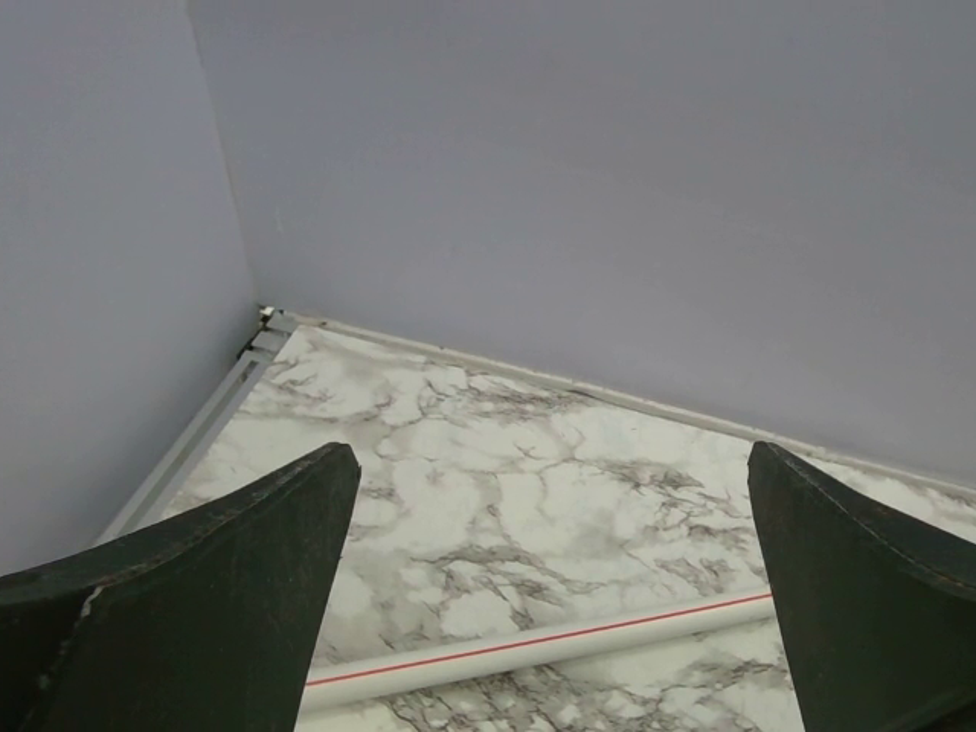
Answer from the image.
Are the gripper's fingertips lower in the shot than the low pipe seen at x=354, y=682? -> no
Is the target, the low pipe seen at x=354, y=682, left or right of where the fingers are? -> left
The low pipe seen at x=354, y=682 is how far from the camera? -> 0.446 metres
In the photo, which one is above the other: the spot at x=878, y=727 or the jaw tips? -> the jaw tips
